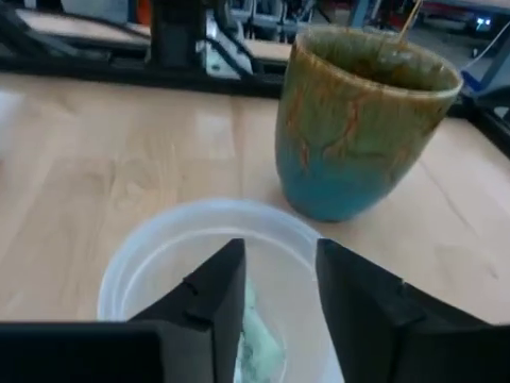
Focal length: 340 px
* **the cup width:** 87 mm
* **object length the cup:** 130 mm
